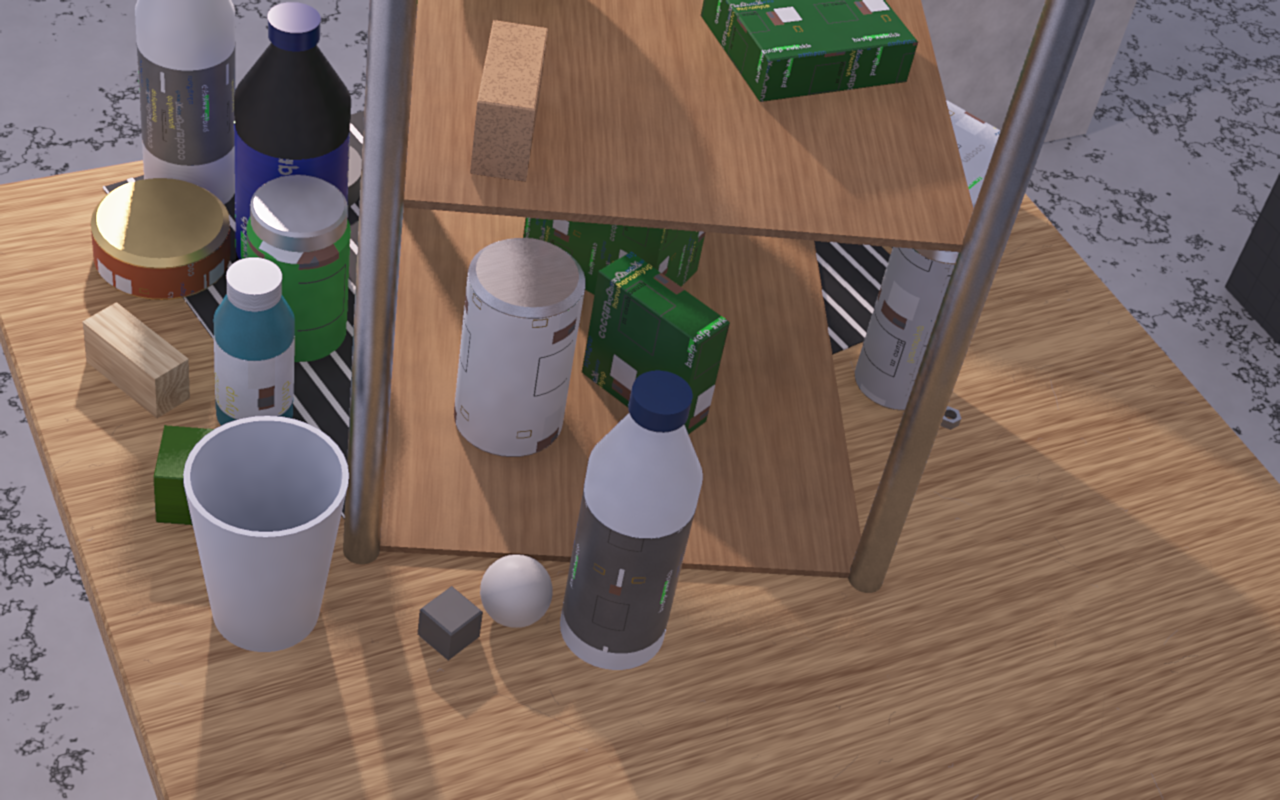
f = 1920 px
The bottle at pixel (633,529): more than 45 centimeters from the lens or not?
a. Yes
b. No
a

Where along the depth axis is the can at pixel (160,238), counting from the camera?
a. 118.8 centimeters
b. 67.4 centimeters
a

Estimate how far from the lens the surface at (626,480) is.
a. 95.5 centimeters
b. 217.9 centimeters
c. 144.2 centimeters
a

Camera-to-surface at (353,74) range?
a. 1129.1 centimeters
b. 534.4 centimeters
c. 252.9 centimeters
c

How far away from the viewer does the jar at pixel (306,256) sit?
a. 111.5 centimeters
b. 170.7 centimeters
a

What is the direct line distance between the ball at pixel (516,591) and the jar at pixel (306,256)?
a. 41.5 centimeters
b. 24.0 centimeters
b

